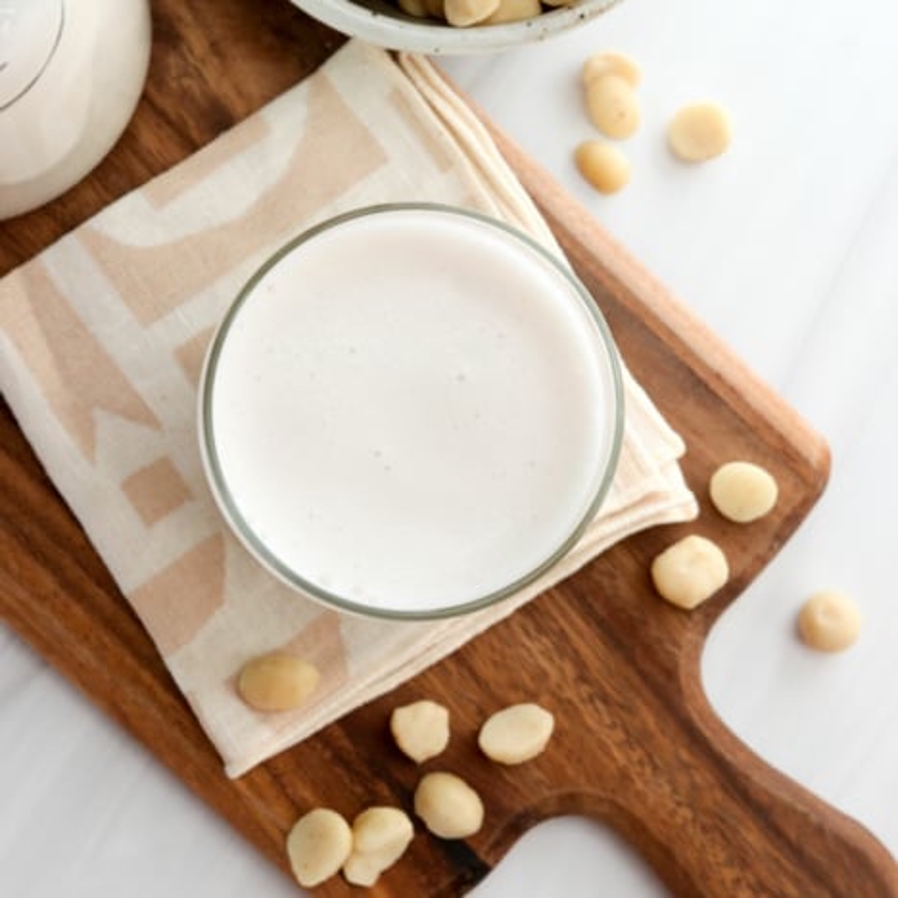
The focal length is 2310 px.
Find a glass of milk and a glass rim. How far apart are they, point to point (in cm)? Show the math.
Glass of milk: pixel (411, 411), depth ≈ 48.2 cm
Glass rim: pixel (294, 574), depth ≈ 48.1 cm
Gap across the image ≈ 4.2 cm
Depth gap = 48.2 − 48.1 = 0.1 cm
Distance = √(gap across the image² + depth gap²) = √(4.2² + 0.1²) = 4.2 cm
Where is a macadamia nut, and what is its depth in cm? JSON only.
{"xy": [277, 682], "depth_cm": 49.9}
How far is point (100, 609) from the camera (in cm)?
50.8
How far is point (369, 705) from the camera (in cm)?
51.4
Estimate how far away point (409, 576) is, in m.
0.484
